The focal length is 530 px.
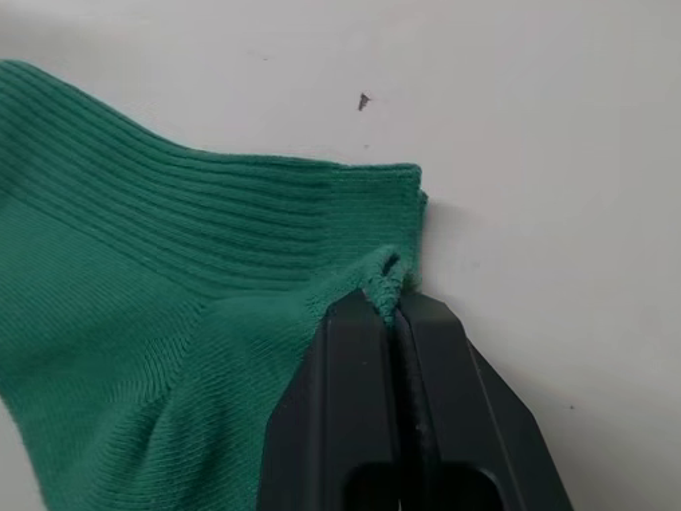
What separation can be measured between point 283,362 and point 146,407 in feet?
0.090

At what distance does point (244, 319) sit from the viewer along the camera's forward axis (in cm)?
10.9

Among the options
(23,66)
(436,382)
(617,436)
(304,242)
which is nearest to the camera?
(436,382)

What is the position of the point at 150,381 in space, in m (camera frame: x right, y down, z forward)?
(-0.039, 0.026, 0.106)

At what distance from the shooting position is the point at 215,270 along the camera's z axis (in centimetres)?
12.2

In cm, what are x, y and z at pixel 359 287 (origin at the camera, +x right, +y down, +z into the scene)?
(0.4, 0.6, 9.8)

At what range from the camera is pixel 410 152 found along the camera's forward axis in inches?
5.18

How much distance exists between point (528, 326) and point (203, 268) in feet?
0.239

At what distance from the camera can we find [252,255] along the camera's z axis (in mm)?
121

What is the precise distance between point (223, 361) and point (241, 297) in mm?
17

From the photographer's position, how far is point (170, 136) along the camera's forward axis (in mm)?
157

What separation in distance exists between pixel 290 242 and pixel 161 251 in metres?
0.034

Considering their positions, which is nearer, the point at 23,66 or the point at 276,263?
the point at 276,263

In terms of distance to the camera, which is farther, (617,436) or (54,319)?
(54,319)

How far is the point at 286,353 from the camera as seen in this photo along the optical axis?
10.3 centimetres

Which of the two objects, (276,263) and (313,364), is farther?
(276,263)

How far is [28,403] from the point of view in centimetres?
11.5

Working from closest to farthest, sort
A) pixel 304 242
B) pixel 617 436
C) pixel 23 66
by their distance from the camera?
pixel 617 436 → pixel 304 242 → pixel 23 66

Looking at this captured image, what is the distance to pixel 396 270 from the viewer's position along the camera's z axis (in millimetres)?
103

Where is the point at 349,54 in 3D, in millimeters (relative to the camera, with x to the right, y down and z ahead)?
(3, -63, 162)

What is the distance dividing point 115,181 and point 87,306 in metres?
0.039

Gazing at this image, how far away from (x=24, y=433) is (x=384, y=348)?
9.0 cm

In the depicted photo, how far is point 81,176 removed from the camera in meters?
0.150
